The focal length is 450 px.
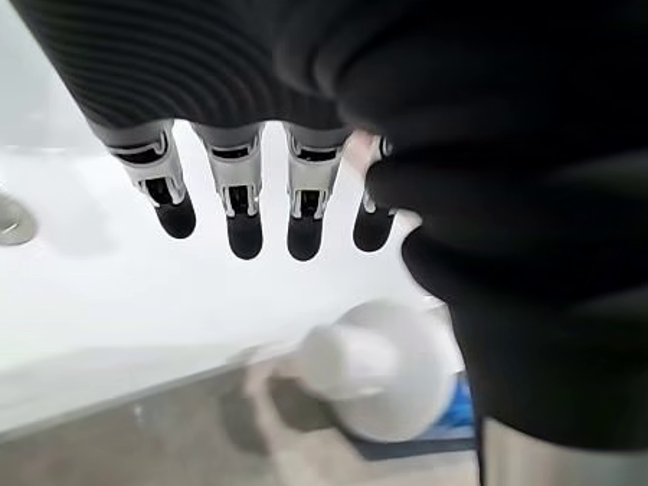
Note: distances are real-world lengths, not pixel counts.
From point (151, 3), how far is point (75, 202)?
1.066ft

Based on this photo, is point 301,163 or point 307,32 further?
point 301,163

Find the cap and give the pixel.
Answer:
(382, 363)

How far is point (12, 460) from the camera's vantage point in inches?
4.74

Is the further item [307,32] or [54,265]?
[54,265]

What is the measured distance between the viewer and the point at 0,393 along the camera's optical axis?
0.149 metres

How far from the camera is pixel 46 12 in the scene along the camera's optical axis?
6.7 centimetres

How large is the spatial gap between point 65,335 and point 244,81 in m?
0.183

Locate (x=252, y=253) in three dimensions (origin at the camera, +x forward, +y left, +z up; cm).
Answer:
(18.8, 3.1, -0.5)

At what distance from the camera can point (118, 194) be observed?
381 mm

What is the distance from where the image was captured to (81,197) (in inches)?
13.81

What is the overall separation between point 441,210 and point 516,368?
0.079 feet

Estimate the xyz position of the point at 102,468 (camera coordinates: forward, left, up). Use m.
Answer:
(0.134, 0.073, -0.074)

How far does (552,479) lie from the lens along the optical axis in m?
0.066

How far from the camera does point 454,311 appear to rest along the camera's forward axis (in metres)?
0.067

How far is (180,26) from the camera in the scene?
0.228 ft

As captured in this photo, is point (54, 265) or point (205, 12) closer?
point (205, 12)

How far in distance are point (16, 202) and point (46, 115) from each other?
0.070m
